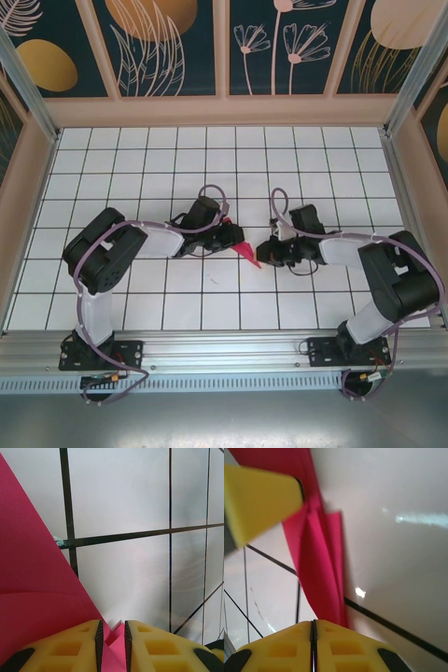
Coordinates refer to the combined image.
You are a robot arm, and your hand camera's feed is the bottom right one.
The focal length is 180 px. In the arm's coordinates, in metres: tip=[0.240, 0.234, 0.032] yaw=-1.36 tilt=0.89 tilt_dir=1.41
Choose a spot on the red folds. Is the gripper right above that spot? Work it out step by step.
Red folds: pixel (319, 564)
Spot straight below the gripper: (339, 617)
Offset right in the image: about -0.016 m
Offset up in the image: about 0.029 m
Image right, in the arm's axes = (cos(yaw), sin(yaw)) = (cos(-1.36), sin(-1.36)) = (0.209, -0.978)
Image up, in the arm's axes = (-sin(yaw), cos(yaw)) = (0.978, 0.209)
Move = offset right * image right + offset up * image up = -0.016 * (0.209, -0.978) + 0.029 * (0.978, 0.209) = (0.025, 0.022) m
New position = tip + move = (0.240, 0.234) + (0.025, 0.022) = (0.265, 0.256) m
Length of the move = sqrt(0.025^2 + 0.022^2) = 0.033 m
Lined up (within 0.02 m)? 0.033 >= 0.02, so no
